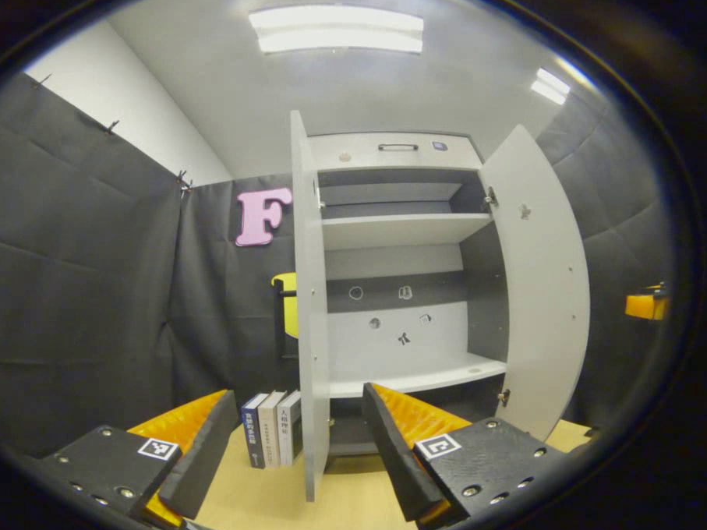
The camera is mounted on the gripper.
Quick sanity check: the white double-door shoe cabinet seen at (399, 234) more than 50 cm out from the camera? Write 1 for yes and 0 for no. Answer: 0
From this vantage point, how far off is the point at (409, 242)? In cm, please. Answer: Close to 25.4 cm.
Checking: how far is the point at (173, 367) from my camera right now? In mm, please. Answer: Approximately 278 mm.
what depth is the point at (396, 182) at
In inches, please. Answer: It's roughly 9.0 in from the lens.
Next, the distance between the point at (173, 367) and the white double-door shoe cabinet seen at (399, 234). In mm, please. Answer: approx 381 mm
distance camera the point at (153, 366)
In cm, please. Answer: Its depth is about 26.6 cm.
